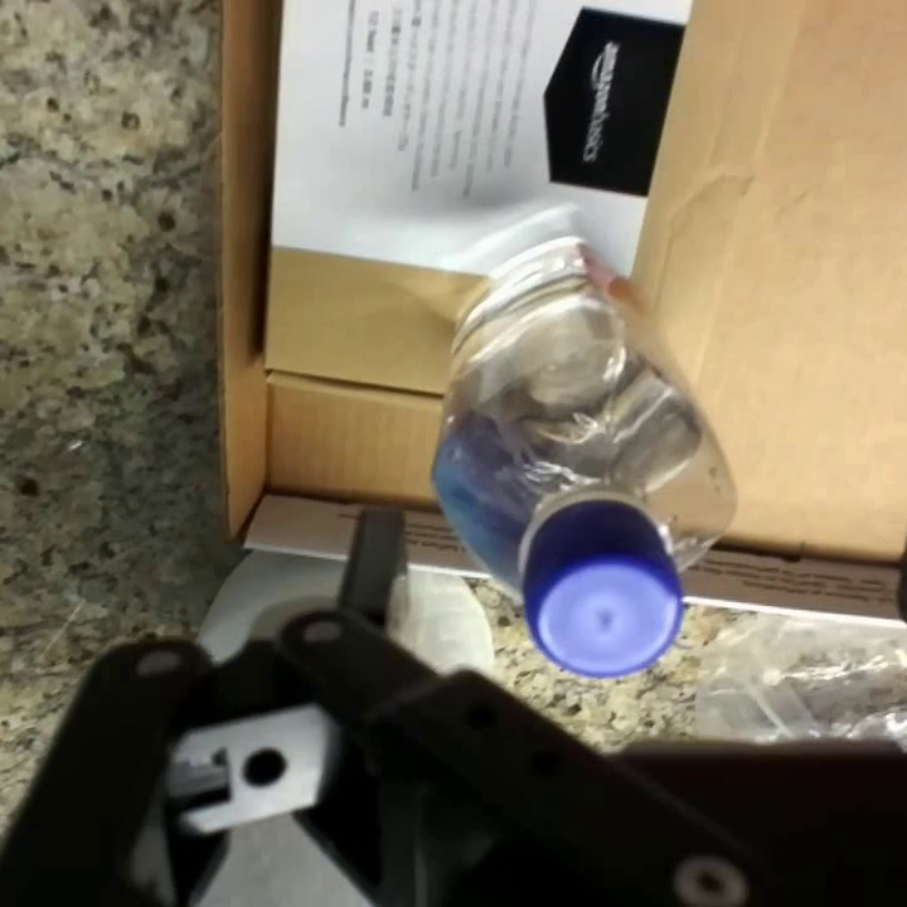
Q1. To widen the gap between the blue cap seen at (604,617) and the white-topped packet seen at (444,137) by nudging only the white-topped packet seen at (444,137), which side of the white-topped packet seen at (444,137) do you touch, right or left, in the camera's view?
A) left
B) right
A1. B) right

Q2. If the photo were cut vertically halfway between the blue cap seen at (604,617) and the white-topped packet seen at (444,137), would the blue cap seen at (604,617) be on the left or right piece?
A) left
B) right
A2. B) right

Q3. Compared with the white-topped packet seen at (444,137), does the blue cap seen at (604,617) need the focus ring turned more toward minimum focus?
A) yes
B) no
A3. A) yes

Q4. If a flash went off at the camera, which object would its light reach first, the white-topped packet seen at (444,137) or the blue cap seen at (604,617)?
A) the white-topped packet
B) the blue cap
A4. B) the blue cap

